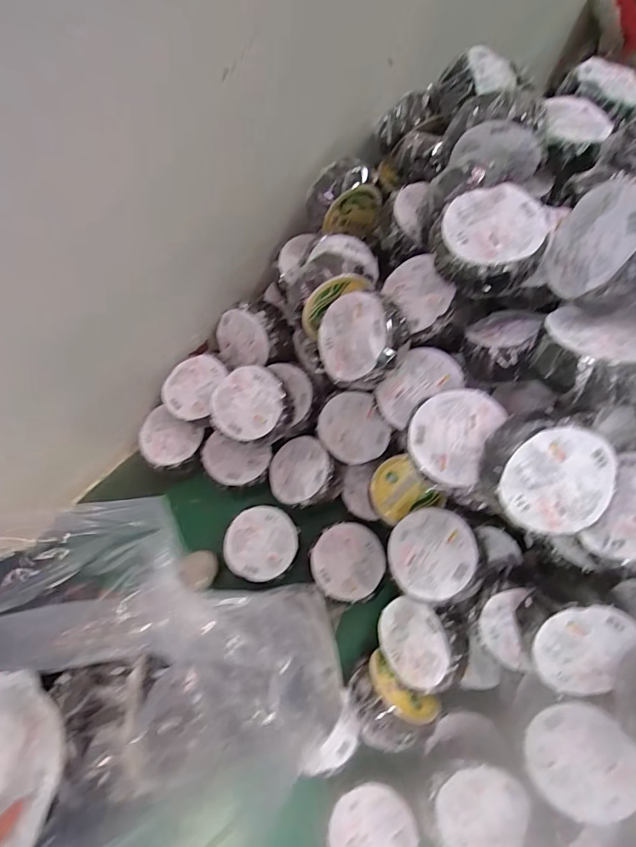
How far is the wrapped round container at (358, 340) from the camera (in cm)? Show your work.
Edges: (363, 291), (363, 390)
True span ≈ 18.5 cm
Span in pixels = 390 - 291 = 99 px
Focal length ≈ 430 px
Depth = focal length · true span / span in pixels = 430 · 18.5 / 99 = 80.4 cm
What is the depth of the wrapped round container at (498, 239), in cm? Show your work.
Edges: (428, 239), (549, 239)
True span ≈ 20.5 cm
Span in pixels = 549 - 428 = 121 px
Depth = focal length · true span / span in pixels = 430 · 20.5 / 121 = 72.9 cm
